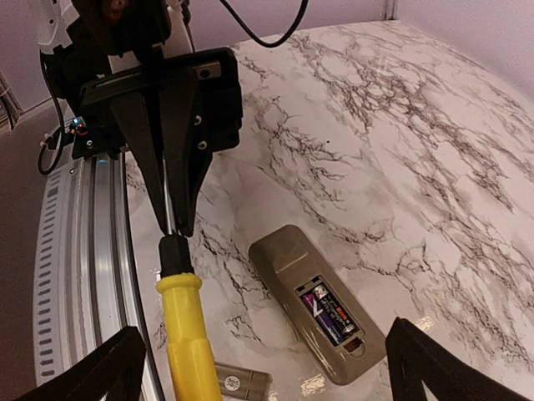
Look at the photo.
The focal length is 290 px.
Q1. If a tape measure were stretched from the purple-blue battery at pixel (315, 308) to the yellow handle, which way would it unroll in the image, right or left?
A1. left

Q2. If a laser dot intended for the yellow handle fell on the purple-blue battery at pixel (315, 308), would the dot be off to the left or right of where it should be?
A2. right

